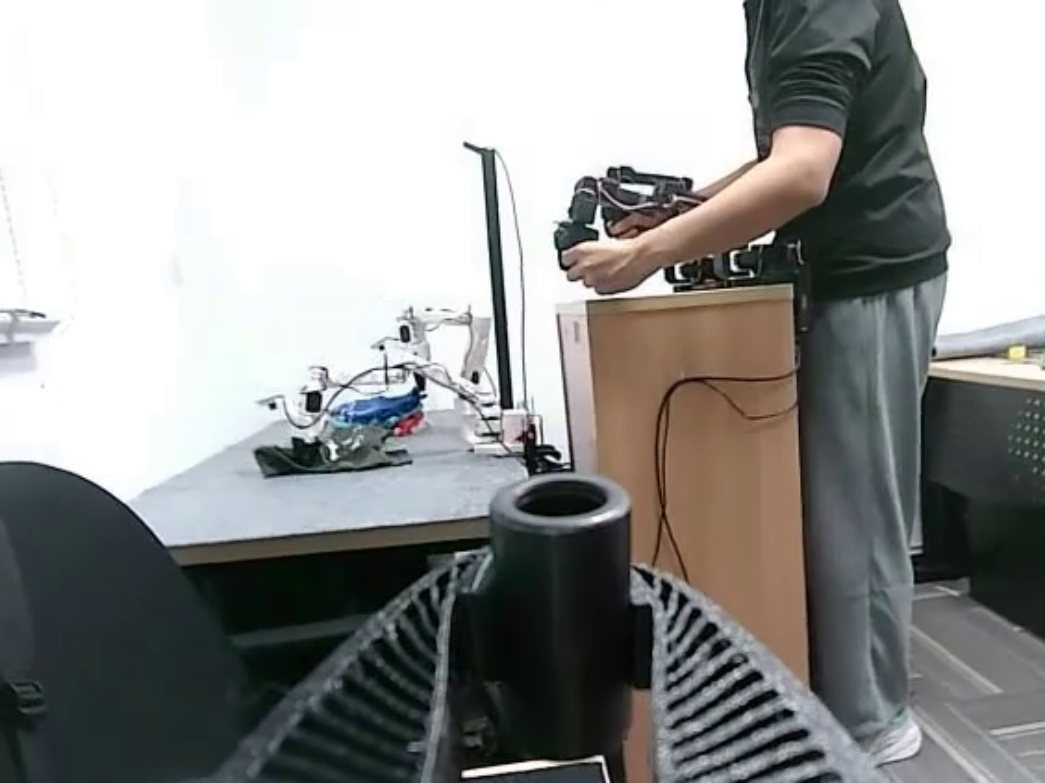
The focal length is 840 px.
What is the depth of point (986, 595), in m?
2.075
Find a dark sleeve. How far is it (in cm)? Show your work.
Pixel: (821, 37)
Opposite edges: (768, 68), (869, 68)
Span in the image = 869 - 768 = 101 px
Physical span ≈ 11.9 cm
Depth = focal length · physical span / span in the image = 840 · 11.9 / 101 = 99.0 cm
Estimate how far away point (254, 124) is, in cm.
190.1
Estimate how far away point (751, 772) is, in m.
0.087
